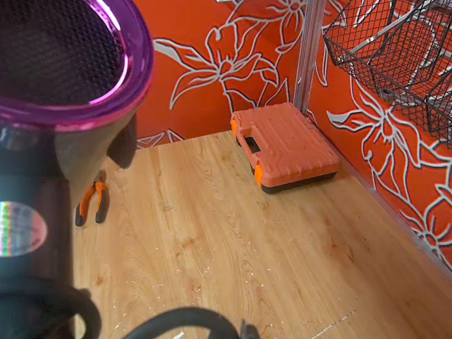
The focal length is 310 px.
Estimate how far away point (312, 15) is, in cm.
80.2
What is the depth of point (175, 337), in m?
0.473
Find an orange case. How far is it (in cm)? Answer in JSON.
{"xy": [290, 154], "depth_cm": 71.1}
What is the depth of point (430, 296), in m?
0.523
